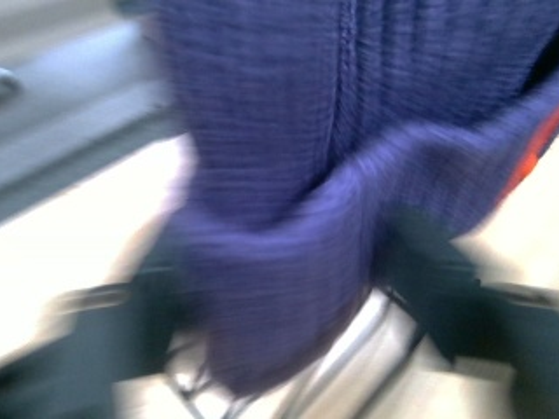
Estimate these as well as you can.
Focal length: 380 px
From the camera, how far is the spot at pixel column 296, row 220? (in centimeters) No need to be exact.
8

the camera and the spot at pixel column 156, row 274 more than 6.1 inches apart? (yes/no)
no

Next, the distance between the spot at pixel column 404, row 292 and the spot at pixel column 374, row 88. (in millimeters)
49

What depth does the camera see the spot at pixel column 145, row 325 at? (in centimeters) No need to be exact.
7

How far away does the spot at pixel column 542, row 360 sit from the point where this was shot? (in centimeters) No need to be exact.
5

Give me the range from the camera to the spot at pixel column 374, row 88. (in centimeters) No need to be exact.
9

